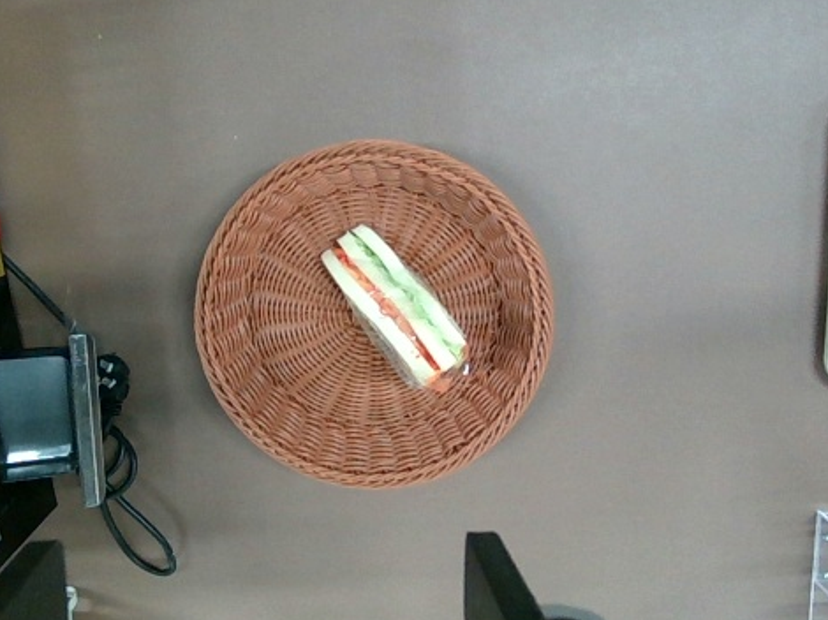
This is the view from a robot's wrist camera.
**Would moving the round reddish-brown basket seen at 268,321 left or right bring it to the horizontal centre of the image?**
Right.

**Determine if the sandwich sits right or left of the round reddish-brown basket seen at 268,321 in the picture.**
Right.

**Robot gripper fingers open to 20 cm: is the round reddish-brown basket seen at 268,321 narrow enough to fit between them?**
Nope.

